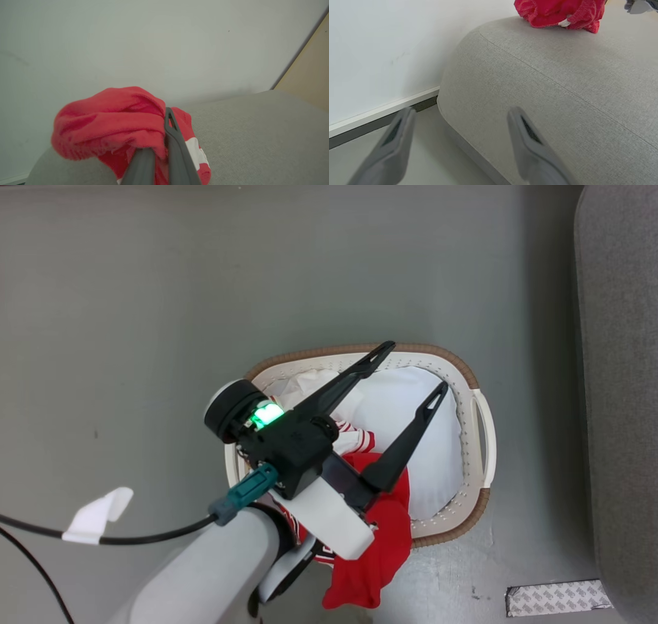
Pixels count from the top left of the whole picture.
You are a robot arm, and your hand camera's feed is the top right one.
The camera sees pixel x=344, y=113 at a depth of 48 centimetres.
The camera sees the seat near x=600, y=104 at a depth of 38 centimetres.
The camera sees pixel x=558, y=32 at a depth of 52 centimetres.
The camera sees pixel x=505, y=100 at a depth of 43 centimetres.
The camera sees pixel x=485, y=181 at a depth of 58 centimetres.
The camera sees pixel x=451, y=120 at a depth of 54 centimetres.
